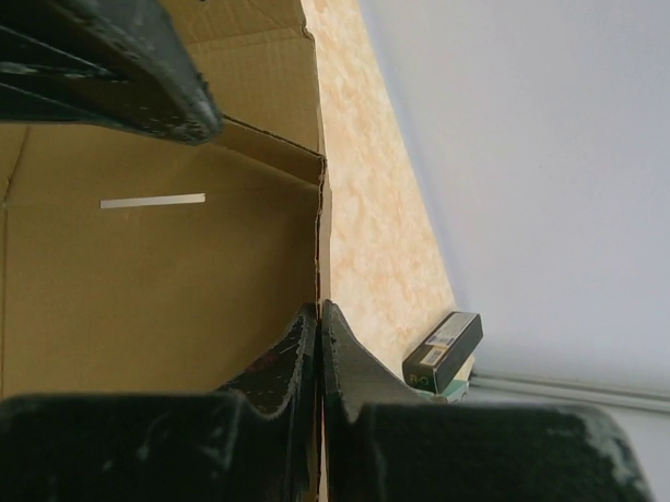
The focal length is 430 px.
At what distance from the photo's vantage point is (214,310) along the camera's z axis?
19.3cm

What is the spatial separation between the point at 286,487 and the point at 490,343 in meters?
0.792

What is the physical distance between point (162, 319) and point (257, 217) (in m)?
0.064

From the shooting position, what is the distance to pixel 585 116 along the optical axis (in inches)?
19.51

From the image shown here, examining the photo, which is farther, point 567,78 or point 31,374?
point 567,78

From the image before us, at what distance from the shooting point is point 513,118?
53.7 cm

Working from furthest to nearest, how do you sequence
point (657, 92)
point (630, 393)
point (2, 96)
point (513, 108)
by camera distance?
point (630, 393), point (513, 108), point (657, 92), point (2, 96)

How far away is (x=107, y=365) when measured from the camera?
199mm

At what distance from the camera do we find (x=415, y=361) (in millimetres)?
571

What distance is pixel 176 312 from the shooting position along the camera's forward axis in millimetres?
195

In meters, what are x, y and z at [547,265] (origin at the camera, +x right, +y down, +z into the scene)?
(0.314, 0.022, 0.633)

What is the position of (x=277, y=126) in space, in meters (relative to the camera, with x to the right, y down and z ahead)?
(-0.024, -0.052, 0.177)

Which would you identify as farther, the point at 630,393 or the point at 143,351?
the point at 630,393

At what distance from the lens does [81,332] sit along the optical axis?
20.1cm

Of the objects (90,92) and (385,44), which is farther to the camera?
(385,44)

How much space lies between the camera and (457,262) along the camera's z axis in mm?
707

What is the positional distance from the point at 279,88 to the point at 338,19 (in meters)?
0.372

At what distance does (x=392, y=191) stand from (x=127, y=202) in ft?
1.361

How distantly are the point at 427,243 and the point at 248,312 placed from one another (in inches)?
19.54

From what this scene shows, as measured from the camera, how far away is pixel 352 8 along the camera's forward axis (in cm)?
51.4

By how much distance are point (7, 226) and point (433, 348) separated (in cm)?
51.2

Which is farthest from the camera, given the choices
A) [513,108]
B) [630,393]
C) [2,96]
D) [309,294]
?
[630,393]

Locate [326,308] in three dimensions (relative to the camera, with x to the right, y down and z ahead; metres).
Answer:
(-0.003, 0.018, 0.132)
